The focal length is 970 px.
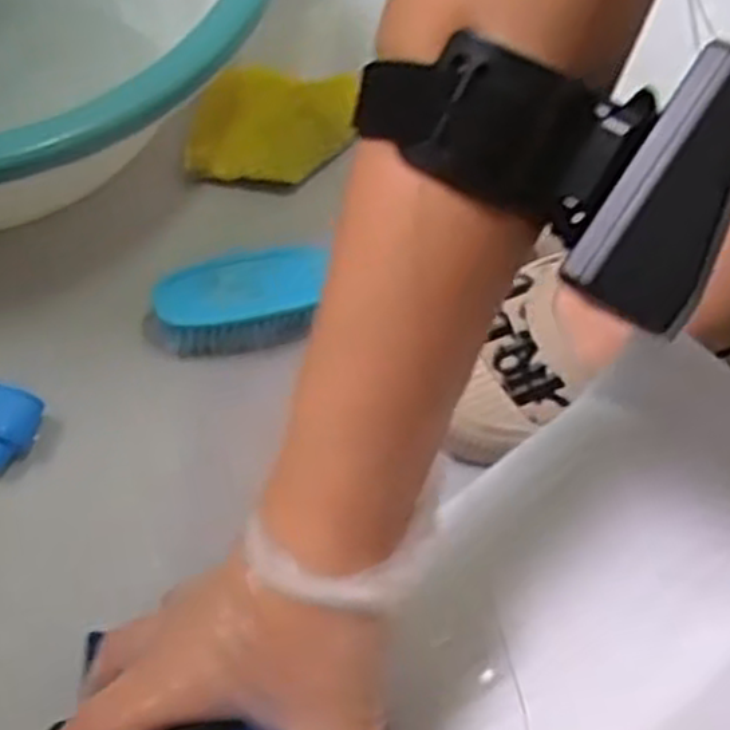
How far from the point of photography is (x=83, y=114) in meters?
0.40

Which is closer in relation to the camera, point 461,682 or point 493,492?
point 461,682

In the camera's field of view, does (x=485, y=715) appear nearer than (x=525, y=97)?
No

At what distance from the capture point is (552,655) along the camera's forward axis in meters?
0.33

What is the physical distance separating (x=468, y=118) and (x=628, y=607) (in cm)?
18.0

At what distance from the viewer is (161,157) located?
548 mm

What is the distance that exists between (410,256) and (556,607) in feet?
0.49

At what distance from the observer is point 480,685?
327mm

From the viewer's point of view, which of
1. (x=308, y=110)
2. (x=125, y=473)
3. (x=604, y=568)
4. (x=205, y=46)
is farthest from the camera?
(x=308, y=110)

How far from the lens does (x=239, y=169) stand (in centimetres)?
55.8

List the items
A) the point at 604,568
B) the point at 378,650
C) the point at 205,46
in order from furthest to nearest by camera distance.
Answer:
the point at 205,46, the point at 604,568, the point at 378,650

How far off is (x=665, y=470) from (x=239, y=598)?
0.17m

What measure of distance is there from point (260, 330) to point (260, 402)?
37 mm

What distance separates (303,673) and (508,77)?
0.17m

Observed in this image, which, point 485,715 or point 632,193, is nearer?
point 632,193

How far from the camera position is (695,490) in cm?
37.1

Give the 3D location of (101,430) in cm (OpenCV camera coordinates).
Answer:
(-13.5, 3.4, 48.2)

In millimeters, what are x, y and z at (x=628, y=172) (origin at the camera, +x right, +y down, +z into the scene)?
(64, -48, 257)

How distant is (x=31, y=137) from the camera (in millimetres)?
390

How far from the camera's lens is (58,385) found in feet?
1.61

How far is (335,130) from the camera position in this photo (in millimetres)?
586

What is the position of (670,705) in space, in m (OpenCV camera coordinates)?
(0.088, 0.101, 0.317)

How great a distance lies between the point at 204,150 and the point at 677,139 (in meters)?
0.35
